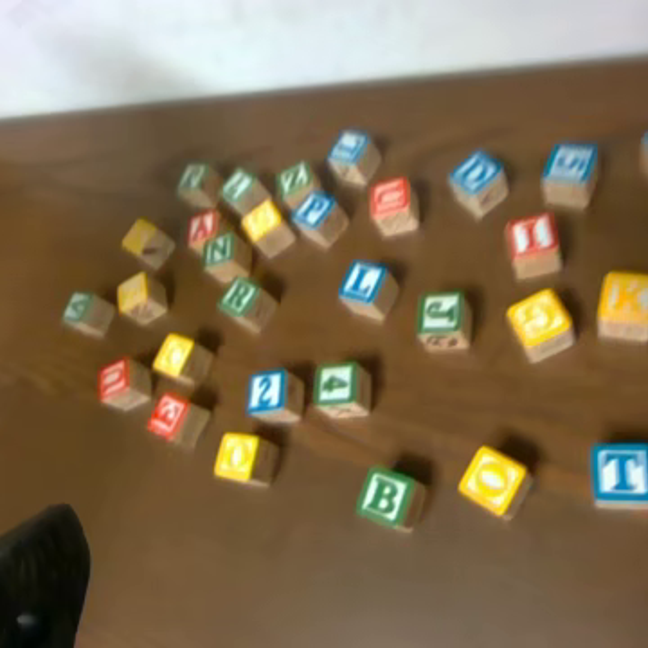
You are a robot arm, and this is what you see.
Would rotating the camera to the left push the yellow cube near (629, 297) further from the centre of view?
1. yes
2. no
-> 1
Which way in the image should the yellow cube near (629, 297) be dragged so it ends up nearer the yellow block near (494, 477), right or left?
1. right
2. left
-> 2
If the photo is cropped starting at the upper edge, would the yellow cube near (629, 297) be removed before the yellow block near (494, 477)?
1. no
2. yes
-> 2
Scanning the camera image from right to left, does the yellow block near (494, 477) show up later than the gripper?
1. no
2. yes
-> 1
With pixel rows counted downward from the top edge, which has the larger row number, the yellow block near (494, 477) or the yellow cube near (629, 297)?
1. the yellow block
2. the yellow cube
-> 1
